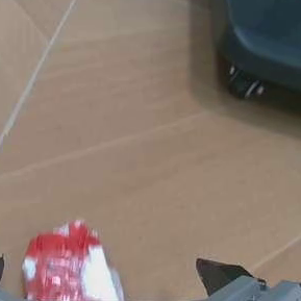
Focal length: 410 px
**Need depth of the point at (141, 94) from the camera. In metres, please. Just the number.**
0.409

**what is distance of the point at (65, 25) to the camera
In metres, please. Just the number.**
0.449

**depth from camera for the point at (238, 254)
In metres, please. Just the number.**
0.313

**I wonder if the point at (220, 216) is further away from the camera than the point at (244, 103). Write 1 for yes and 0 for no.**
0

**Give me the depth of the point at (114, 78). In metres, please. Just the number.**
0.411

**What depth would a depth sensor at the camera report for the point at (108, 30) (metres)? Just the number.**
0.471

